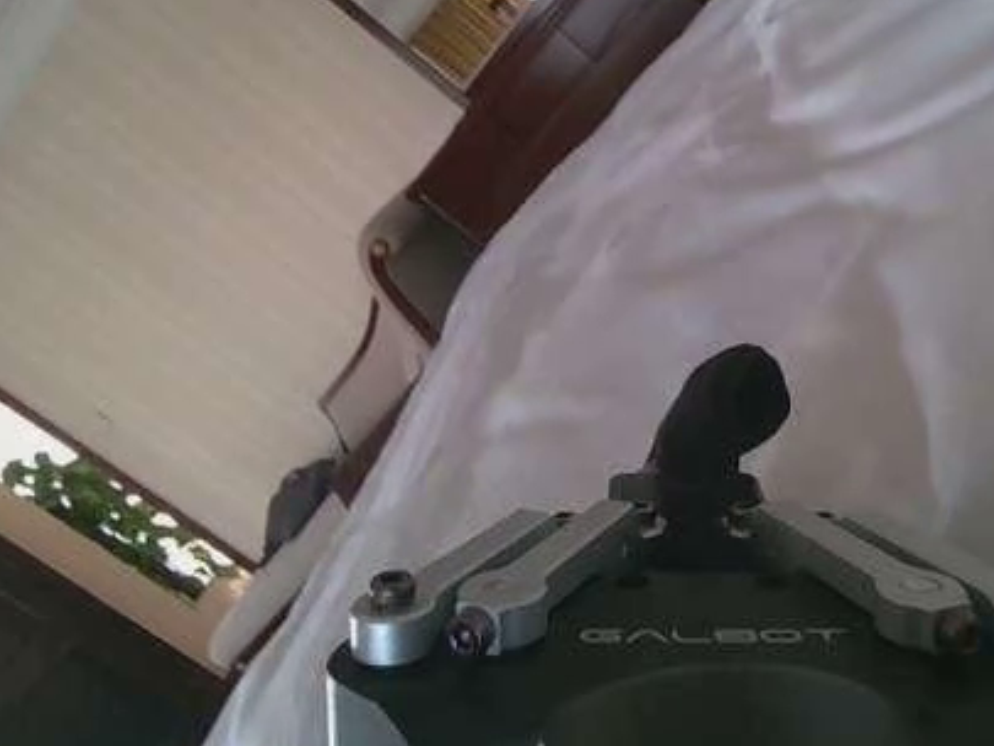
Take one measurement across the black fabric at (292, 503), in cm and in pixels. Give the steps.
True size ≈ 41.1 cm
Edges: (265, 540), (325, 460)
Apparent size = √((325 − 265)² + (540 − 460)²) = 100 px
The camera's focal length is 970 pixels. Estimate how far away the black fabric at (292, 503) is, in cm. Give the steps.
Distance = focal length × true size / apparent size = 970 × 41.1 / 100 = 398.7 cm
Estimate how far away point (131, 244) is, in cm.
387.7
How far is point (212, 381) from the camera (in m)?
4.07
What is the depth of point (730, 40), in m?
0.93
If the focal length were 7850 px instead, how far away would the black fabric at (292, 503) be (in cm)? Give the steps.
Distance = focal length × true size / apparent size = 7850 × 41.1 / 100 = 3226.3 cm
